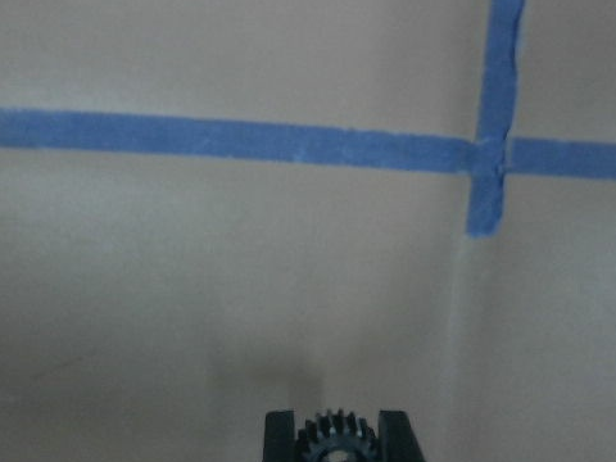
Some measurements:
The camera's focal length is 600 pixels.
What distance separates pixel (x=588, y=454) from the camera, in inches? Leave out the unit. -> 7.1
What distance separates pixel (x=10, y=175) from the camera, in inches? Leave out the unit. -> 6.1
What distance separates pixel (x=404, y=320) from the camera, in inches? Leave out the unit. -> 6.6
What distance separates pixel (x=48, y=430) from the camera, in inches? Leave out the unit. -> 6.5
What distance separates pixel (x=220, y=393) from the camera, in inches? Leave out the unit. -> 6.6
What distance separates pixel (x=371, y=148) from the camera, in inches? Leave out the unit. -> 6.4
